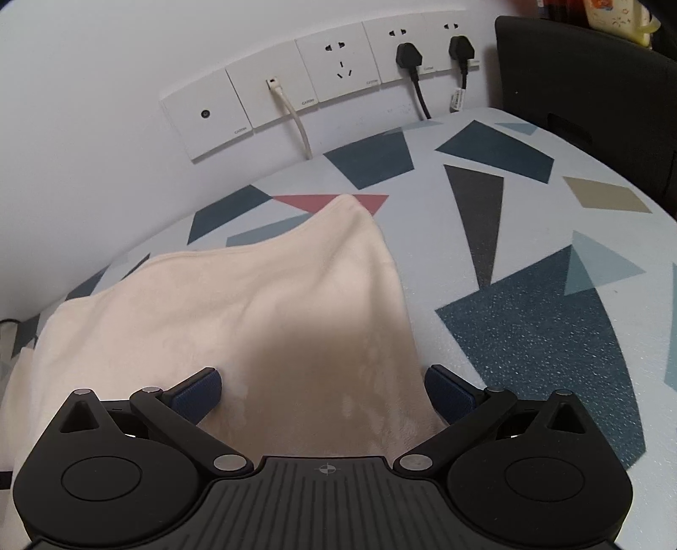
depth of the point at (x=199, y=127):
0.31 m
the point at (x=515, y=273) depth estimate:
0.18 m
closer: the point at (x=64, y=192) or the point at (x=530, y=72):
The point at (x=530, y=72)
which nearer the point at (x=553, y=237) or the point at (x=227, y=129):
The point at (x=553, y=237)
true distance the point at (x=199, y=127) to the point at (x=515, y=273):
0.35 m
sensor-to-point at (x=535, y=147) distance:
0.26 m
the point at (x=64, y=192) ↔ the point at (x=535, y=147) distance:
0.57 m
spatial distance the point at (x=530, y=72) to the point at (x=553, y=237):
0.26 m
